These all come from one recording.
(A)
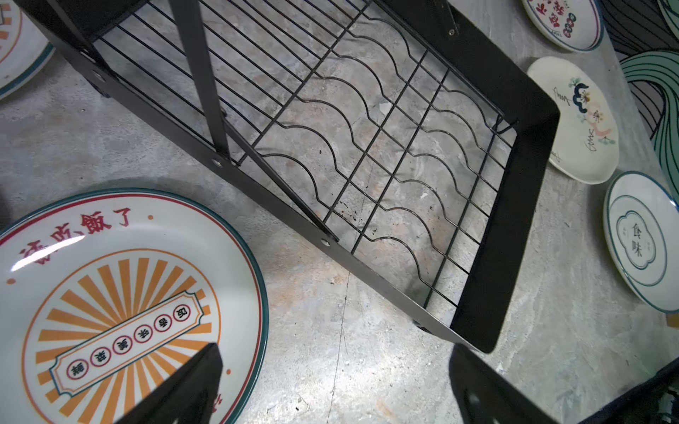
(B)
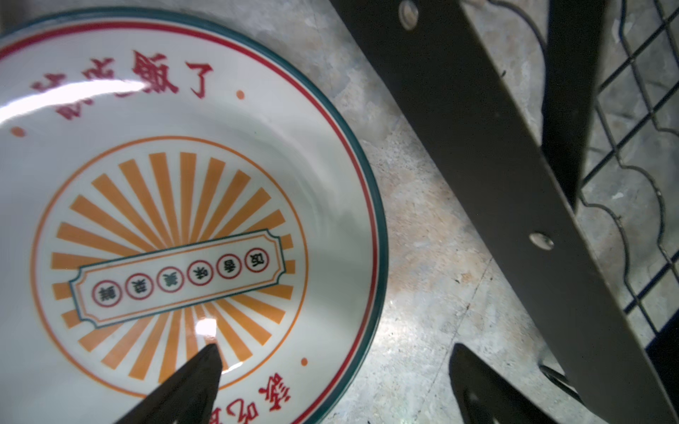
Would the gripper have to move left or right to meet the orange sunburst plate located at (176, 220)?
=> left
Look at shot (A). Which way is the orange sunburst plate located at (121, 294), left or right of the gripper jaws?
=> left
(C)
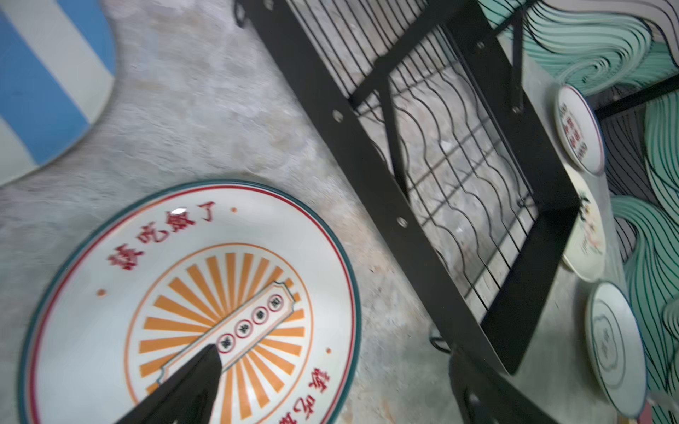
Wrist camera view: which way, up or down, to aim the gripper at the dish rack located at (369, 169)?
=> up
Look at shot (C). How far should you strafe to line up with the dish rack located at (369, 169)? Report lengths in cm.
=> 3.1 cm to the right
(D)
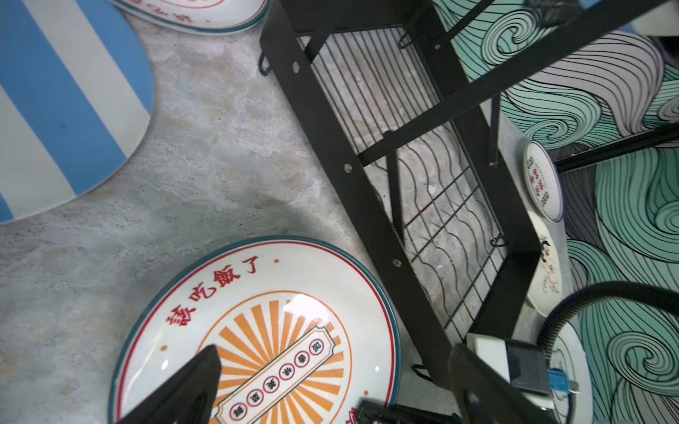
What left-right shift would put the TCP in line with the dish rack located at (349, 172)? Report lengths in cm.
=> 1.6 cm to the right
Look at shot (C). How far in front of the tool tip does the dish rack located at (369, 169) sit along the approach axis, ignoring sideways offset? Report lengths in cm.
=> approximately 13.0 cm
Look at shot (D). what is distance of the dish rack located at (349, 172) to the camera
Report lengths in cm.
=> approximately 21.8 cm
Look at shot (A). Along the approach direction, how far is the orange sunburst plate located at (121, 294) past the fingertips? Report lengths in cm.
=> approximately 8.4 cm
